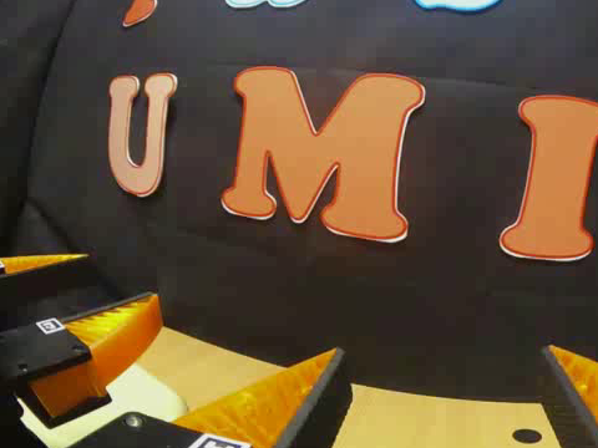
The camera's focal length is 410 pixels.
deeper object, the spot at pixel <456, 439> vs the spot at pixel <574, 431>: The spot at pixel <456, 439>.
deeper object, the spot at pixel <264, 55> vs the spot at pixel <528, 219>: The spot at pixel <264, 55>.
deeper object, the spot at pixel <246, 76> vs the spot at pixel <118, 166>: The spot at pixel <118, 166>.
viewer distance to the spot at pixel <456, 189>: 22 inches.
